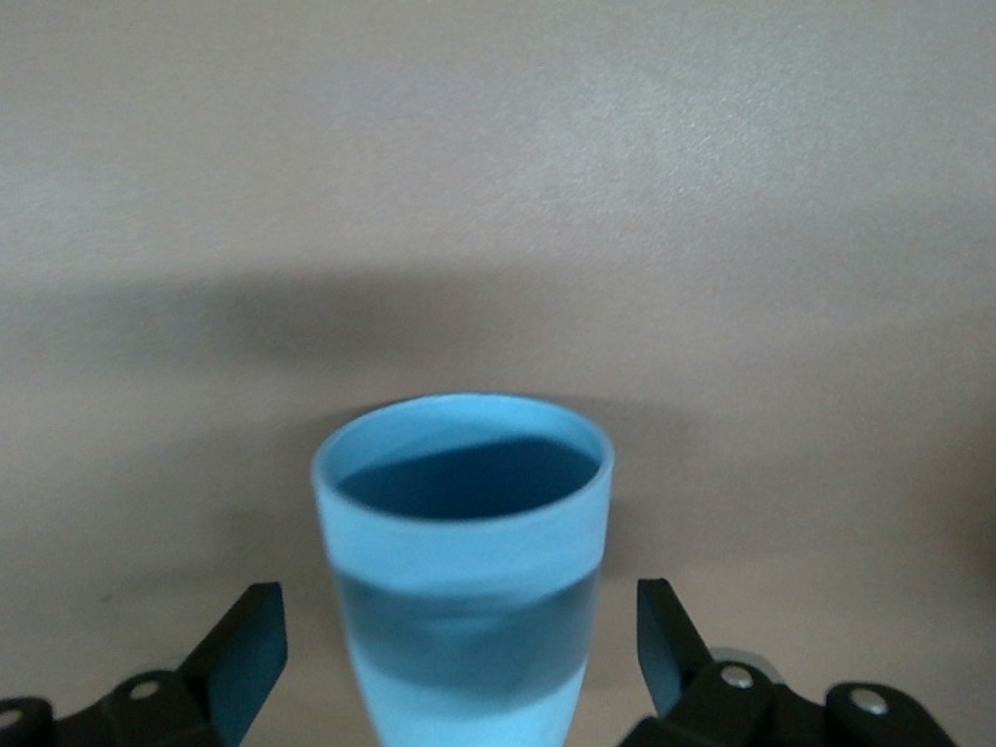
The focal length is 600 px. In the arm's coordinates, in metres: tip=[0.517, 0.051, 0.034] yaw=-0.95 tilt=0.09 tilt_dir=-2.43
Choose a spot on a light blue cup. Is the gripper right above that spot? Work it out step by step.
Light blue cup: pixel (464, 501)
Going straight down, the gripper lands at: (462, 595)
Offset right in the image ≈ -0.001 m
Offset up in the image ≈ 0.009 m
Image right, in the arm's axes = (cos(yaw), sin(yaw)) = (cos(-0.95), sin(-0.95)) = (0.582, -0.813)
Image up, in the arm's axes = (-sin(yaw), cos(yaw)) = (0.813, 0.582)
Move = offset right · image right + offset up · image up = -0.001 · (0.582, -0.813) + 0.009 · (0.813, 0.582) = (0.007, 0.006) m
Goal = tip + move = (0.517, 0.051) + (0.007, 0.006) = (0.524, 0.057) m
Length of the move = √(0.007² + 0.006²) = 0.009 m
Lined up (within 0.02 m)? 0.009 < 0.02, so yes
